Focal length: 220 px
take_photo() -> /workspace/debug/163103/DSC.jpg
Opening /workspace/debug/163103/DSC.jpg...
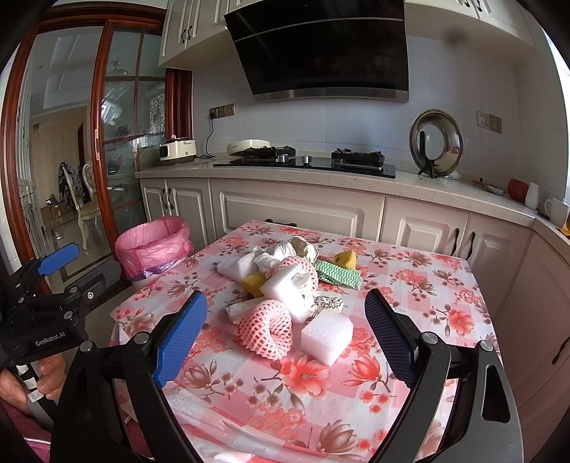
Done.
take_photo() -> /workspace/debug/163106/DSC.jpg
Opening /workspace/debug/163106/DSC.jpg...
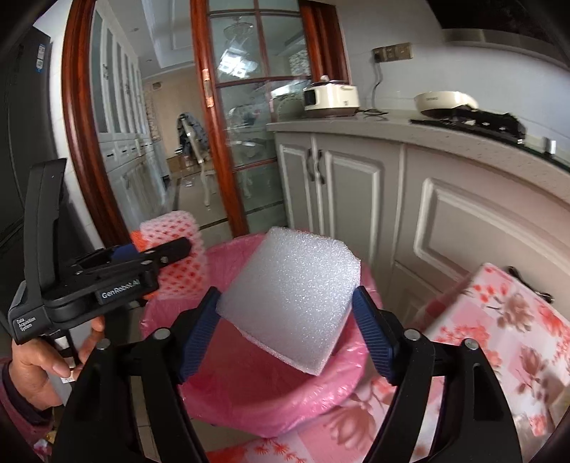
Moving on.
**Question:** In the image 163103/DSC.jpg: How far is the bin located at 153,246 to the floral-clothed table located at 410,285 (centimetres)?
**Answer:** 64.3 centimeters

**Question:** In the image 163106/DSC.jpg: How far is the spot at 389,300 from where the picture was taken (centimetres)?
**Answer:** 63.7 centimeters

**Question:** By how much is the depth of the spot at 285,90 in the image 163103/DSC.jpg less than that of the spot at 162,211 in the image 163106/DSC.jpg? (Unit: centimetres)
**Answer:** 149.0 centimeters

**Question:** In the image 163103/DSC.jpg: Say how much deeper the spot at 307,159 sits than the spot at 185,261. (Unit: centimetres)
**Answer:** 21.2 centimeters

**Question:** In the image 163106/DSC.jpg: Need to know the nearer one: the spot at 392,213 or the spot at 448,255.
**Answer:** the spot at 448,255

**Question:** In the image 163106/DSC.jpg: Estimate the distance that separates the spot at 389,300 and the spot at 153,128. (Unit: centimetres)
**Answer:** 502.2 centimeters

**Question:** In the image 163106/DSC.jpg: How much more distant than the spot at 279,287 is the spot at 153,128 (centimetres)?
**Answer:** 352.9 centimeters

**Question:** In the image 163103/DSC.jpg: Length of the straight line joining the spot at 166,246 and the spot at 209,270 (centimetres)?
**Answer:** 13.5 centimeters

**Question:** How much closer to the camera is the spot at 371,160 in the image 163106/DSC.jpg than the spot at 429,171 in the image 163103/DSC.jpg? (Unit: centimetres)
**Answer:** 23.9 centimeters

